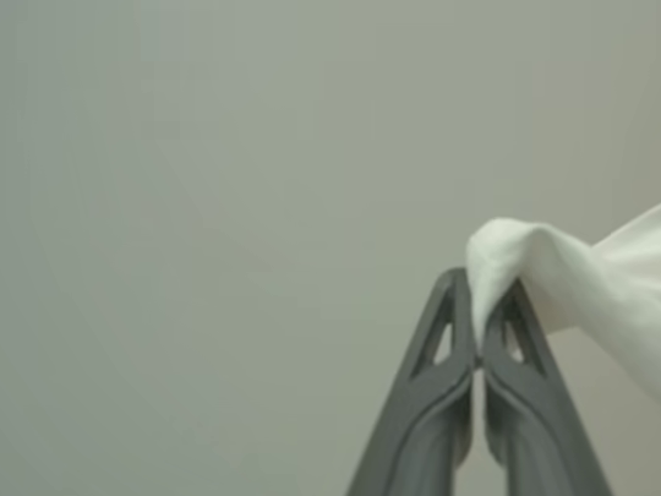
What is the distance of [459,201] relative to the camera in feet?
1.112

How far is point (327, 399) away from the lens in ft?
1.231

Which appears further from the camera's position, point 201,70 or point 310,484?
point 310,484

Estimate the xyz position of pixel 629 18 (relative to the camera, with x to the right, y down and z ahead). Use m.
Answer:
(0.177, -0.138, 0.330)

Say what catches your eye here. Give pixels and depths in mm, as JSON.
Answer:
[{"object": "pale wall", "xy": [160, 134], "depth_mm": 335}]

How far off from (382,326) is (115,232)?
15.4cm

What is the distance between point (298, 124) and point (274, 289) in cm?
9.2

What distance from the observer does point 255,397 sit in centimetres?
36.9

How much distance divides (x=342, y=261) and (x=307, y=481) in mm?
150

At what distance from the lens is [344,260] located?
1.133 feet

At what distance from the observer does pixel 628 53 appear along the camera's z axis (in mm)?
331

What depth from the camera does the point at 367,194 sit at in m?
0.333

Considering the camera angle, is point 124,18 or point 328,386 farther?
point 328,386

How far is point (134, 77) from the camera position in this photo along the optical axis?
0.335m

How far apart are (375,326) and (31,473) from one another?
0.214 meters

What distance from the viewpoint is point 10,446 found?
0.381 m

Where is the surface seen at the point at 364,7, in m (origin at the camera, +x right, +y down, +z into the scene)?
(0.018, -0.124, 0.310)
